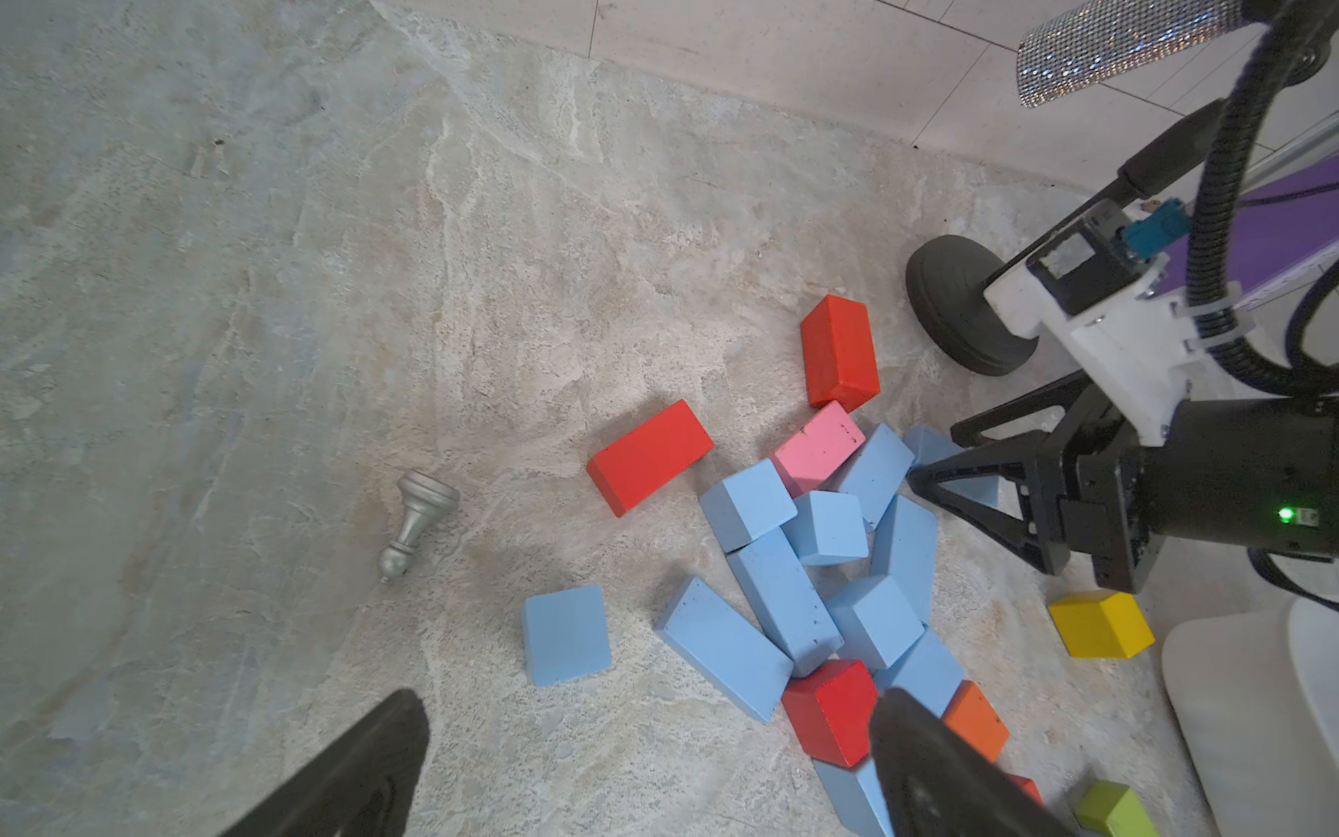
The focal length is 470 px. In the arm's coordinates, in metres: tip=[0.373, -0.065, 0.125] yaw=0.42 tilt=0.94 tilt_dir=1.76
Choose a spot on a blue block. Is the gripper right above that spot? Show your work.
Blue block: pixel (713, 637)
Where the gripper would land: (569, 687)
Gap right in the picture ≈ 0.059 m
Gap up in the picture ≈ 0.017 m
Picture right, in the arm's axes = (cos(yaw), sin(yaw)) = (cos(0.42), sin(0.42)) = (0.913, 0.408)
Picture up, in the arm's axes = (-sin(yaw), cos(yaw)) = (-0.408, 0.913)
Move = gap right × picture right + gap up × picture up = 0.059 × (0.913, 0.408) + 0.017 × (-0.408, 0.913) = (0.047, 0.040) m
Goal = tip + move = (0.373, -0.065) + (0.047, 0.040) = (0.420, -0.025) m
Distance to move = √(0.047² + 0.040²) = 0.062 m
Lined up (within 0.02 m)? 0.062 ≥ 0.02, so no
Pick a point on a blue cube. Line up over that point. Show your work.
Blue cube: pixel (565, 626)
Where the gripper would land: (569, 687)
Gap right in the picture ≈ -0.008 m
Gap up in the picture ≈ 0.019 m
Picture right, in the arm's axes = (cos(yaw), sin(yaw)) = (cos(0.42), sin(0.42)) = (0.913, 0.408)
Picture up, in the arm's axes = (-sin(yaw), cos(yaw)) = (-0.408, 0.913)
Move = gap right × picture right + gap up × picture up = -0.008 × (0.913, 0.408) + 0.019 × (-0.408, 0.913) = (-0.015, 0.014) m
Goal = tip + move = (0.373, -0.065) + (-0.015, 0.014) = (0.358, -0.051) m
Distance to move = √((-0.015)² + 0.014²) = 0.021 m
Lined up before moving (within 0.02 m)? 0.021 ≥ 0.02, so no
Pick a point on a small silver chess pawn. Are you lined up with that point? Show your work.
Small silver chess pawn: pixel (429, 498)
Where the gripper would land: (569, 687)
Gap right in the picture ≈ -0.062 m
Gap up in the picture ≈ 0.062 m
Picture right, in the arm's axes = (cos(yaw), sin(yaw)) = (cos(0.42), sin(0.42)) = (0.913, 0.408)
Picture up, in the arm's axes = (-sin(yaw), cos(yaw)) = (-0.408, 0.913)
Move = gap right × picture right + gap up × picture up = -0.062 × (0.913, 0.408) + 0.062 × (-0.408, 0.913) = (-0.082, 0.031) m
Goal = tip + move = (0.373, -0.065) + (-0.082, 0.031) = (0.291, -0.034) m
Distance to move = √((-0.082)² + 0.031²) = 0.088 m
Lined up (within 0.02 m)? 0.088 ≥ 0.02, so no
